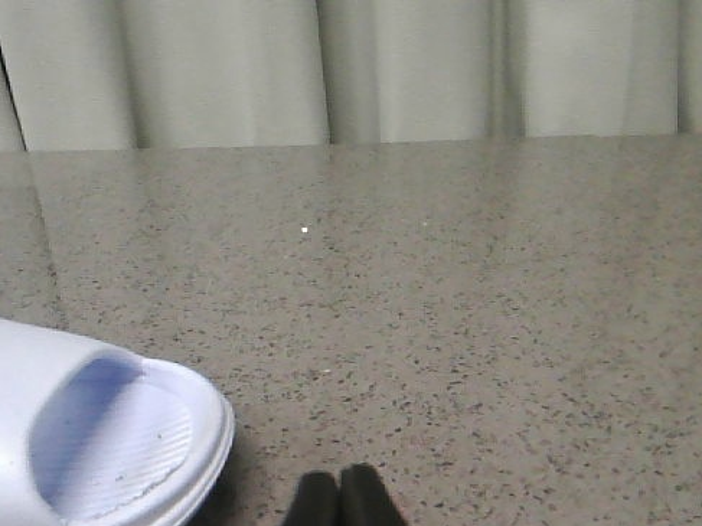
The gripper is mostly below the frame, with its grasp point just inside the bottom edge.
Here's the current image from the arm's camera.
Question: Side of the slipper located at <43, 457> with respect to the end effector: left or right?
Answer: The answer is left.

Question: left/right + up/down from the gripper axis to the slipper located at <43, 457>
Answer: Go 82 millimeters to the left and 31 millimeters down.

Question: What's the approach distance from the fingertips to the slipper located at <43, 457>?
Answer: 74 millimeters along the approach axis.

